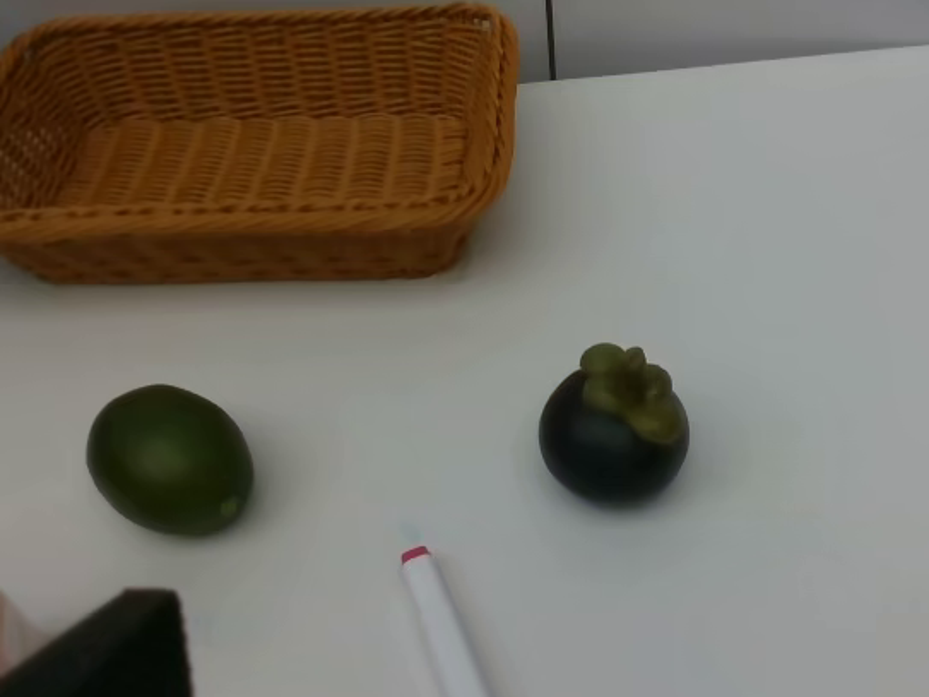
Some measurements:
Tell me the sideways distance I'd have to cover to line up with the mangosteen.
1. 24 mm right
2. 24 mm left
1.
Test item: indicate whether the tan-orange basket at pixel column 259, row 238 is located left or right of the gripper.
1. right
2. left
2.
Would you say the marker is less than 600 mm from the gripper's fingertips?
1. No
2. Yes
2.
Please estimate how far the mangosteen lies ahead of the gripper tips along its pointing axis.
1. 456 mm
2. 265 mm
2.
fingertips to the tan-orange basket, forward component along the approach axis only?
1. 85 mm
2. 389 mm
3. 182 mm
4. 831 mm
2.
